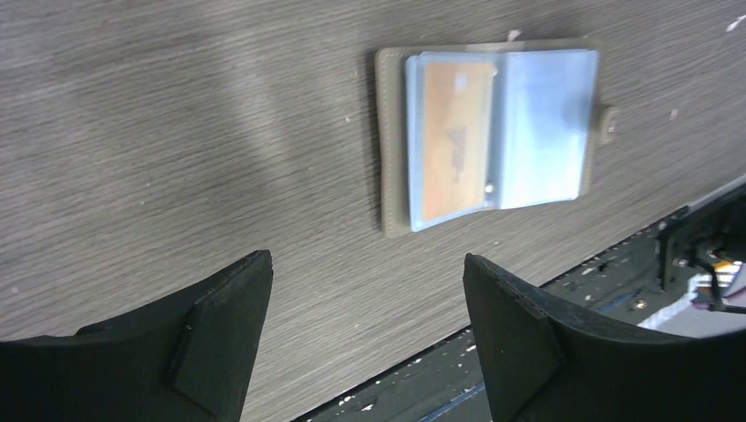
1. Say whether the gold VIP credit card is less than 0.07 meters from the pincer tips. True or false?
False.
